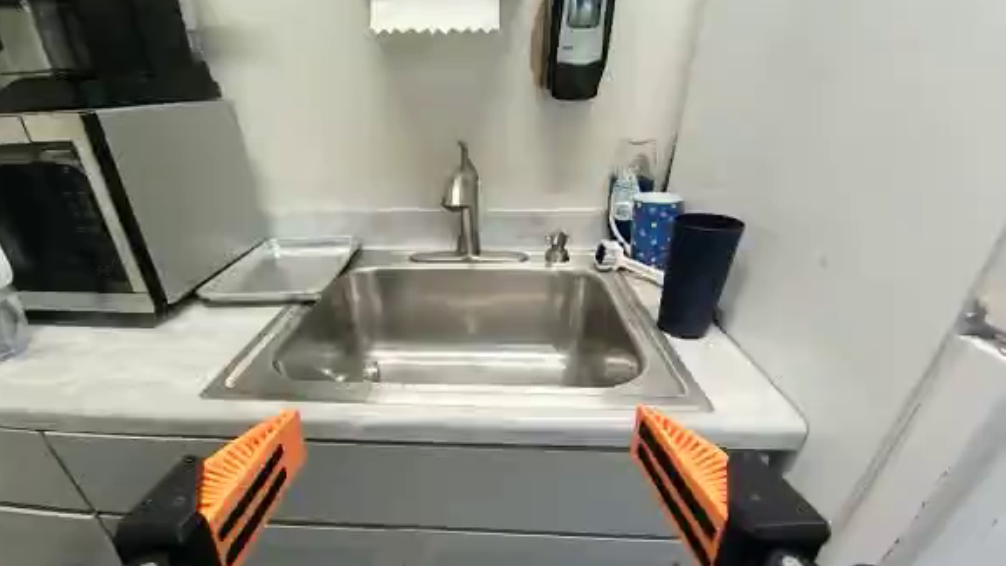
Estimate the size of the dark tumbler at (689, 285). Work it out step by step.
Real span ≈ 17.8 cm
Edge pixels: (673, 334), (712, 216)
Span in pixels = √((712 − 673)² + (334 − 216)²) = 124 px
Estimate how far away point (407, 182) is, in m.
0.97
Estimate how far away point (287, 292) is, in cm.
75.5
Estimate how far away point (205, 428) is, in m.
0.51
